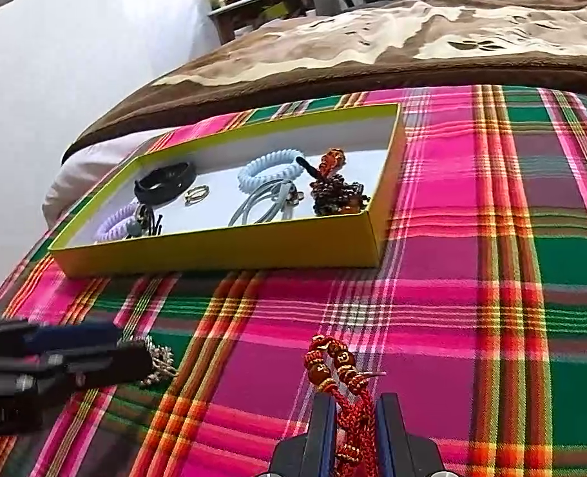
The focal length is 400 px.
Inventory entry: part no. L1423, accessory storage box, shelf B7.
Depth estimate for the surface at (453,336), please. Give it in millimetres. 151
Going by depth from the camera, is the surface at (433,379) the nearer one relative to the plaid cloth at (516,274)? yes
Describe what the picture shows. A gripper holds a red beaded cord over a colorful checked cloth, near a shallow box of hair ties and small accessories.
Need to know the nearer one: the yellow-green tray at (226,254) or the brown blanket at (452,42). yellow-green tray
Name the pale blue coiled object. A spiral hair tie
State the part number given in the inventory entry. L1423
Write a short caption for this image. Small accessories are being sorted on a bright bedspread.
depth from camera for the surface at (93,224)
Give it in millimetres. 348
